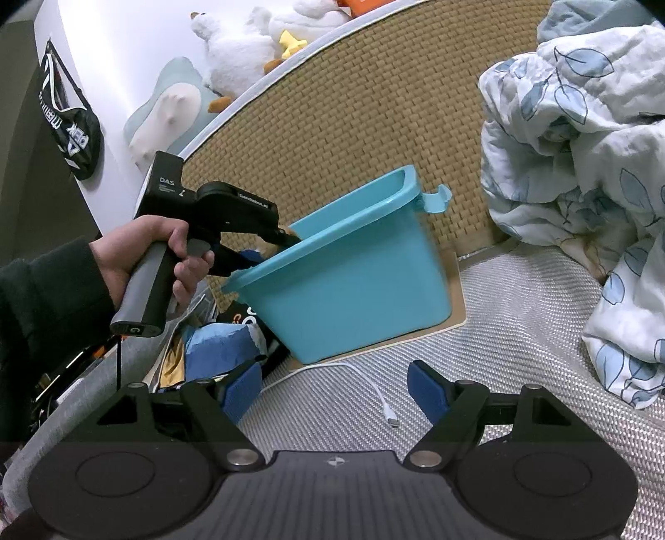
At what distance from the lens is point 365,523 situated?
3.9 centimetres

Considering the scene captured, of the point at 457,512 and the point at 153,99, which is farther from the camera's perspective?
the point at 153,99

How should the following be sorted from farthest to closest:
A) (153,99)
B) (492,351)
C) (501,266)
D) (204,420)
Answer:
(153,99), (501,266), (492,351), (204,420)

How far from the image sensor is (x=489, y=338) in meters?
0.267

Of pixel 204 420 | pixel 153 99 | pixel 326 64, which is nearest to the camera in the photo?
pixel 204 420

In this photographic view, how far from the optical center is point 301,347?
39.7cm

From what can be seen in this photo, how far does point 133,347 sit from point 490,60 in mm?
769

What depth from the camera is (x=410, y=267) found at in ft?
0.994

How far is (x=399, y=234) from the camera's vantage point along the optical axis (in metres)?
0.285

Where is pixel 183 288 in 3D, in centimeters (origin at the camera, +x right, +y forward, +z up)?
(-12.9, 24.7, 0.6)

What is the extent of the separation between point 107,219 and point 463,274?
37.41 inches

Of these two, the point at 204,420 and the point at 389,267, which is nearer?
the point at 204,420

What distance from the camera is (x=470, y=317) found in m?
0.312

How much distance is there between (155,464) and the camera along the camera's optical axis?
48 millimetres

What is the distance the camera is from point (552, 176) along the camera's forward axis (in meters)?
0.233

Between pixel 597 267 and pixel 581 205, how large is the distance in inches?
2.36

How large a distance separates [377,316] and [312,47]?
45.2 cm

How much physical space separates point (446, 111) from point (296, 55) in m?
0.269

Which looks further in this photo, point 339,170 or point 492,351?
point 339,170

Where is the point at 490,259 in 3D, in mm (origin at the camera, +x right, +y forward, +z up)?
(216, 384, 48)

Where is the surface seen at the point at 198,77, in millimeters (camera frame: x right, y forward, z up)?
(-333, 578, 542)

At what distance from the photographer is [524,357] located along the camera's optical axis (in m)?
0.215

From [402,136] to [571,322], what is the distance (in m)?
0.366
